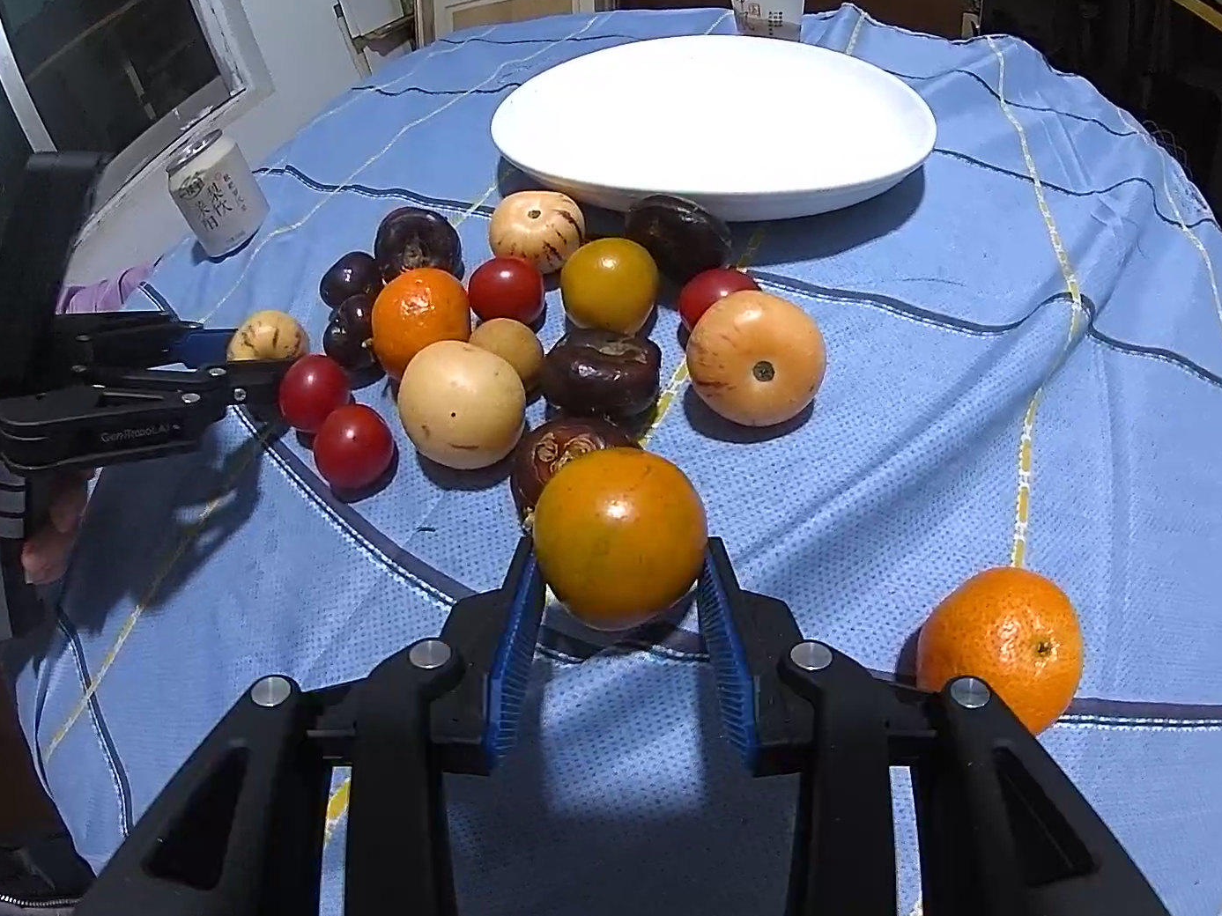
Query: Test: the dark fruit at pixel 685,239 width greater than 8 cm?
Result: no
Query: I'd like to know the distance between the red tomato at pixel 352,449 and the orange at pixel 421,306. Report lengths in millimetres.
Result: 56
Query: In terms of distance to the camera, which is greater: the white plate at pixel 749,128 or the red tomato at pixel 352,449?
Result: white plate
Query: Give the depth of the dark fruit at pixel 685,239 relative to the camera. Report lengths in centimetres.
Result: 18.7
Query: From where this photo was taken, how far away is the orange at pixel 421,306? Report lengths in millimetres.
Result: 181
